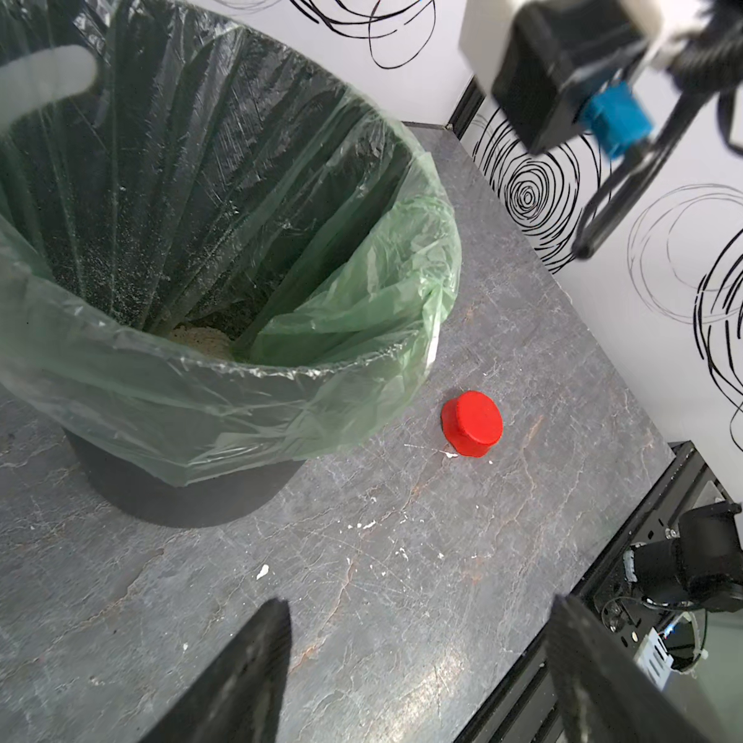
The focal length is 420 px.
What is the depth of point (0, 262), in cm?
11.1
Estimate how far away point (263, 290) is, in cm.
31.4
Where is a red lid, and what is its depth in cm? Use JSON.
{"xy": [473, 426], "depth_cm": 46.7}
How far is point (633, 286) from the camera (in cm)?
72.3
